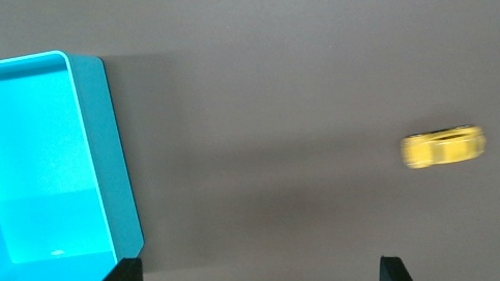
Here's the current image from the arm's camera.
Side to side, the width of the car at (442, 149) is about 4.9 cm.
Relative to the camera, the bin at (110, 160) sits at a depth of 55.4 cm.
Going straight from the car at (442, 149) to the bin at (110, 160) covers 46.5 cm.
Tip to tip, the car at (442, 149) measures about 12.3 cm.
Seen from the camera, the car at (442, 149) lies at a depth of 56.6 cm.
